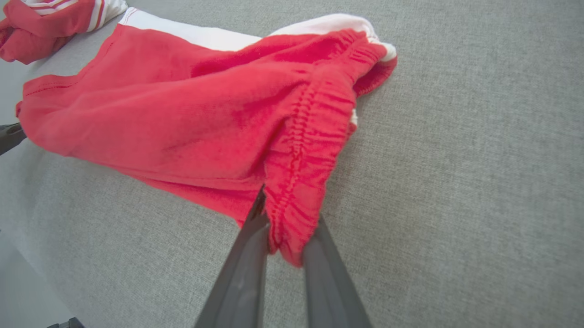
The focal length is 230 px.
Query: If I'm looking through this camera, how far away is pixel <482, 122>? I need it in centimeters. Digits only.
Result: 11.1
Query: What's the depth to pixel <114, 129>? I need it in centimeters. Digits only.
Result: 12.5
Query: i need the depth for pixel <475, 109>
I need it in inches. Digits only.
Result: 4.5
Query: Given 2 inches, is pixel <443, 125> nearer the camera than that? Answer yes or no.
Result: no
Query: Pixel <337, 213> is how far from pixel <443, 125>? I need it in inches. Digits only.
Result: 2.8
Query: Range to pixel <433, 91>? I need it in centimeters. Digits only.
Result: 12.4
